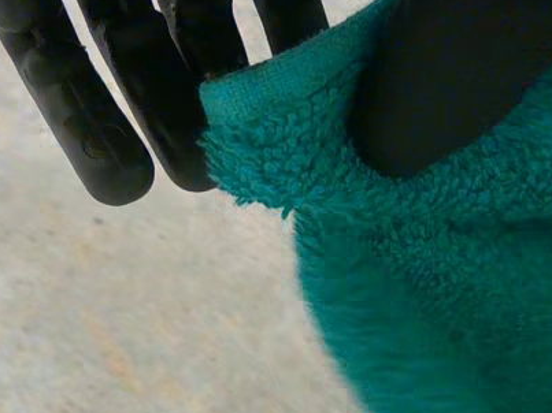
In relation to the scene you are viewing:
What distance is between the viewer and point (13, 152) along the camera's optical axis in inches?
27.85

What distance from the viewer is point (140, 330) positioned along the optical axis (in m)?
0.60

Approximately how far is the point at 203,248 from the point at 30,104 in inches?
13.16

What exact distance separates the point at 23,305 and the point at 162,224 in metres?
0.19

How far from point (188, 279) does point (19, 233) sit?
0.23 m

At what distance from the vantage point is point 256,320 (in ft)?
1.94

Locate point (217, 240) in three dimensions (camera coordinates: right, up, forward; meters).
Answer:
(-0.069, -0.039, 0.628)

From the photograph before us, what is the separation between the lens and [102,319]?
24.21 inches

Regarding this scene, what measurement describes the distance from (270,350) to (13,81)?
0.53 meters

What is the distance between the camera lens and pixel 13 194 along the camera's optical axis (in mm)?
686

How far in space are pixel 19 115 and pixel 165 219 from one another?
0.27m

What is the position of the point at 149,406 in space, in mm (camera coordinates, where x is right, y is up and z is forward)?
(-135, -216, 576)

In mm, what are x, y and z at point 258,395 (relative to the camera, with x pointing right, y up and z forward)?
(-19, -199, 566)

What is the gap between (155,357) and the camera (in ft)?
1.95

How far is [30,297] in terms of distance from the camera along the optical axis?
0.64 metres

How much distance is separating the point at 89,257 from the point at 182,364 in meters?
0.17

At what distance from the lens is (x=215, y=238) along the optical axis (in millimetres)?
629

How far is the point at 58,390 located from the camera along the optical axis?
0.60 m
